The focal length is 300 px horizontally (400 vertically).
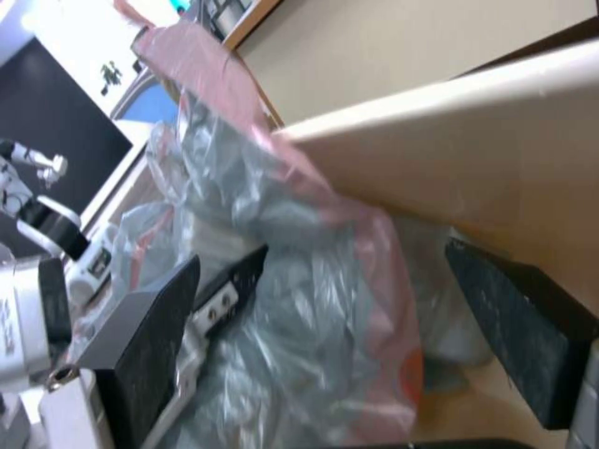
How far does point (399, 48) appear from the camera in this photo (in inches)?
13.74

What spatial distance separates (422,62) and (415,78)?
0.062 feet

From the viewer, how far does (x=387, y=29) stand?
1.116 ft

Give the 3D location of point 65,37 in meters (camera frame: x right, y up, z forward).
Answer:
(-3.239, 1.967, 4.147)

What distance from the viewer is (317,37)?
15.12 inches

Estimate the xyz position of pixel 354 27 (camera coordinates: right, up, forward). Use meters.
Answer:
(0.063, 0.176, 0.356)

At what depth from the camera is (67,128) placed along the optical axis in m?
4.207

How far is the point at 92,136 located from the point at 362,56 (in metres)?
5.158

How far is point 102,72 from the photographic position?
14.537 feet

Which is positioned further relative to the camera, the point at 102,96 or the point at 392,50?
the point at 102,96

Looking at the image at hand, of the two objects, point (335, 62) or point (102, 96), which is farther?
point (102, 96)

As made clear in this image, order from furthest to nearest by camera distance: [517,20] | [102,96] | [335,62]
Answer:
[102,96]
[335,62]
[517,20]

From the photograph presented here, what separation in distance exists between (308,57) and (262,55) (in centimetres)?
7.3

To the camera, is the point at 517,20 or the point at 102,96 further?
the point at 102,96

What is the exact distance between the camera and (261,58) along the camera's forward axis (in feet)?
1.454

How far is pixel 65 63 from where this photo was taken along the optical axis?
417.0 centimetres

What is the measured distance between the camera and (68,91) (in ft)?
13.892

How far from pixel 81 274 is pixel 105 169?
9.877ft

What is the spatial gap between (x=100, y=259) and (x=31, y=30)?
3.512 meters

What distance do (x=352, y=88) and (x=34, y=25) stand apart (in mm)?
5342

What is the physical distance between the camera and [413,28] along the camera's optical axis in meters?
0.329

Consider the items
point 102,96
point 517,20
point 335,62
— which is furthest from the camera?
point 102,96

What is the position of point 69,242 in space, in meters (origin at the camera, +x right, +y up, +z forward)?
(-1.553, -0.077, 2.028)
